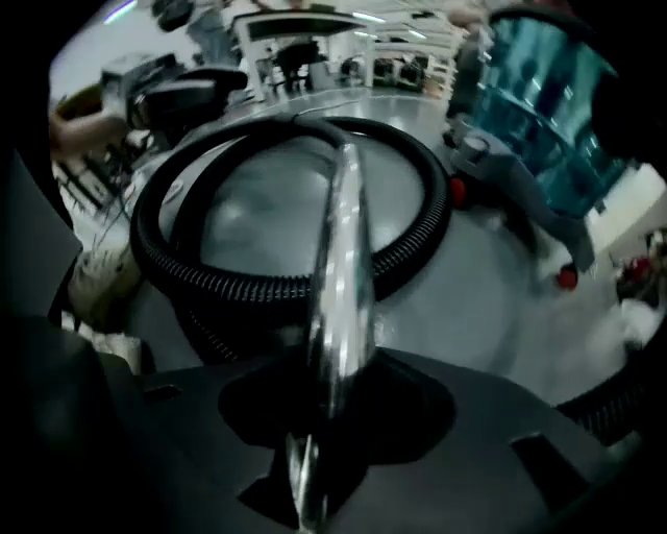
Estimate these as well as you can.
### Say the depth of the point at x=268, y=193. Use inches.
Approximately 9.1 in.

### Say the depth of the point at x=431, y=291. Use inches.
Approximately 6.1 in.

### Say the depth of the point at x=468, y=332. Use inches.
Approximately 5.2 in.

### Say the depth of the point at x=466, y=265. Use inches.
Approximately 6.5 in.

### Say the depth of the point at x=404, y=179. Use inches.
Approximately 9.0 in.

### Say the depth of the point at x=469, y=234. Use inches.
Approximately 7.3 in.

